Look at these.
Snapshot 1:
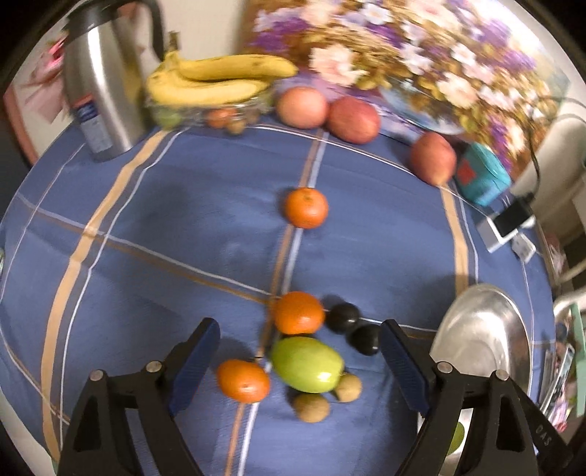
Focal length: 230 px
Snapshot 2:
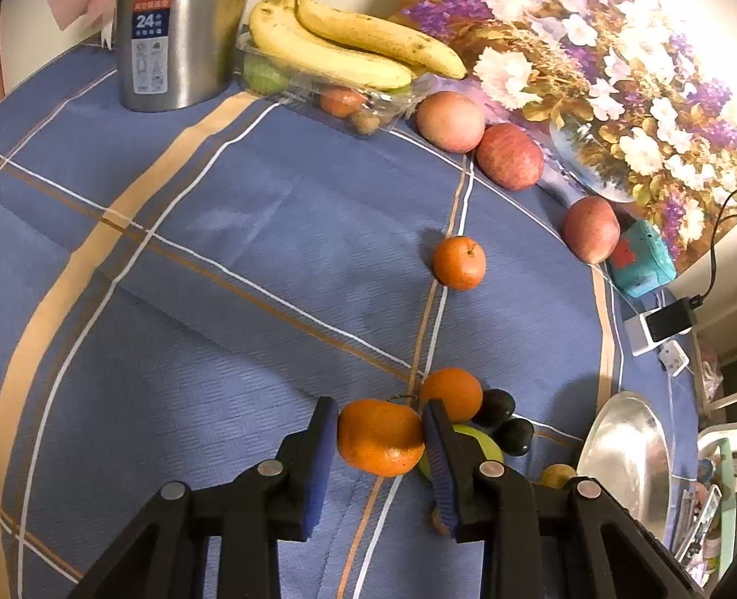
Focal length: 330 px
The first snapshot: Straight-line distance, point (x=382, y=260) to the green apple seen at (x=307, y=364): 12.9 cm.
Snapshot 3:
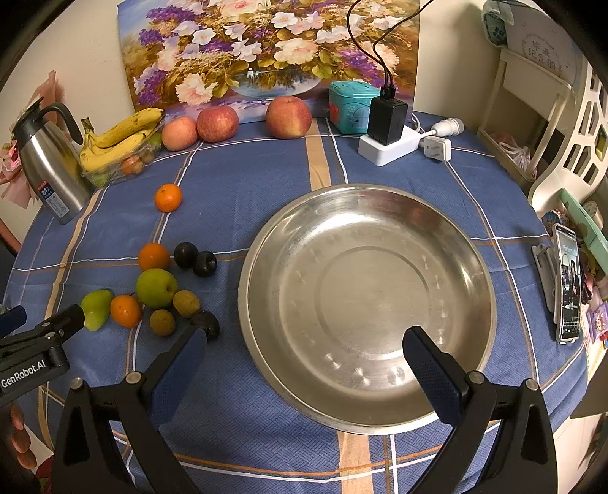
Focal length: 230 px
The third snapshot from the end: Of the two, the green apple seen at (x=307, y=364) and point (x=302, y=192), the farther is point (x=302, y=192).
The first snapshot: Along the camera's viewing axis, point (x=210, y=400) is 13.8 cm out.
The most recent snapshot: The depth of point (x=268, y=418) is 15.1 cm.
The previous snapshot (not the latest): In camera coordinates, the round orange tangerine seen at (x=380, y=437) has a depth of 11.0 cm.
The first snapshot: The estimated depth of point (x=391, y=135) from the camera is 31.7 cm.
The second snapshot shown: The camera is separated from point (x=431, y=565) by 14.5 cm.
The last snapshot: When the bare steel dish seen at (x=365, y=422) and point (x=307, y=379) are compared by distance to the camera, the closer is the bare steel dish seen at (x=365, y=422).
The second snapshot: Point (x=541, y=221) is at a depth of 33.1 cm.
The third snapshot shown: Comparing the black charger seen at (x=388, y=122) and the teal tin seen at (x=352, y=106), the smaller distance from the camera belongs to the black charger.
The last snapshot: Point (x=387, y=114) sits 24.7 cm from the camera.
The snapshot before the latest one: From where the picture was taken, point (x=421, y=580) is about 13.8 cm away.
